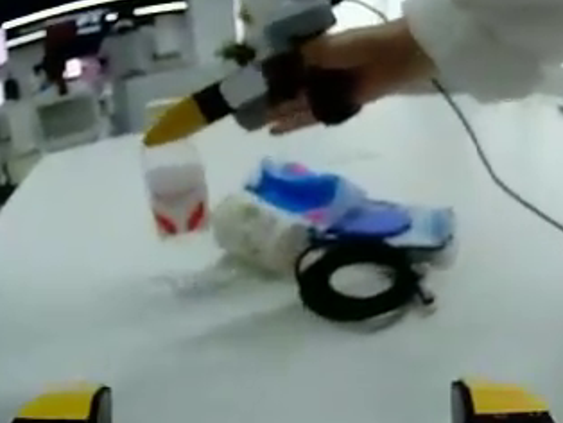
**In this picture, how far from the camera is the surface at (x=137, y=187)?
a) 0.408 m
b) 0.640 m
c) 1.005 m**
b) 0.640 m

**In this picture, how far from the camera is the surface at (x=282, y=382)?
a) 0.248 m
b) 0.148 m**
a) 0.248 m

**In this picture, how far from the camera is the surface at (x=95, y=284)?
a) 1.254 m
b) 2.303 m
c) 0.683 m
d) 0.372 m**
d) 0.372 m

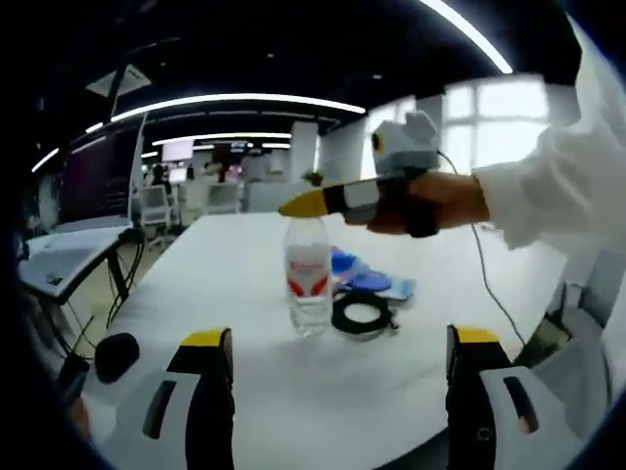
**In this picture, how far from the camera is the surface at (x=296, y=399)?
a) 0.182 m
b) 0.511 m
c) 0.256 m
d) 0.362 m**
a) 0.182 m

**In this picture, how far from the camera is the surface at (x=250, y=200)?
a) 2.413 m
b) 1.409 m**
b) 1.409 m

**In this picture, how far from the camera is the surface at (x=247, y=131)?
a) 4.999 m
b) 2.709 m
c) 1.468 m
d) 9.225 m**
a) 4.999 m

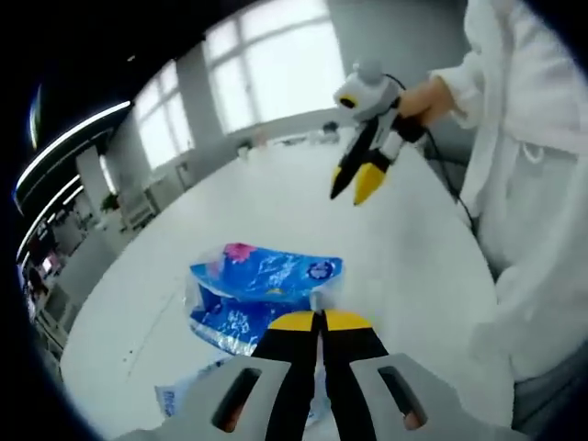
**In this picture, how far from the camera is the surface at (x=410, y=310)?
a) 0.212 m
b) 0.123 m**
a) 0.212 m

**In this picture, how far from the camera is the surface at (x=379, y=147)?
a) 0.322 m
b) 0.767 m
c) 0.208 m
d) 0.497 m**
c) 0.208 m

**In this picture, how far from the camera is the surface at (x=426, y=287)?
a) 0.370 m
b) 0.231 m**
b) 0.231 m

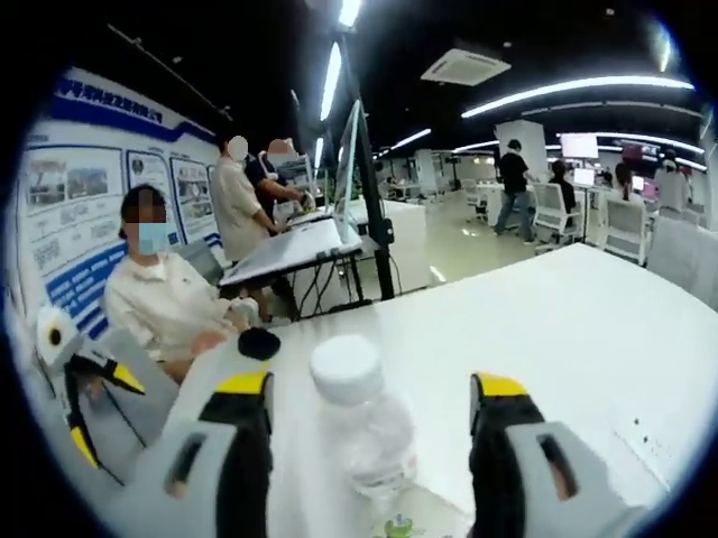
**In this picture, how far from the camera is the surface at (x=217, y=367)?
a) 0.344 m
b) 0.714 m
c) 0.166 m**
a) 0.344 m

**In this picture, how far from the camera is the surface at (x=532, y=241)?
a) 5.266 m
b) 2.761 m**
b) 2.761 m

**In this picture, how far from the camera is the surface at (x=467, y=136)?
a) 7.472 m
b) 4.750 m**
b) 4.750 m

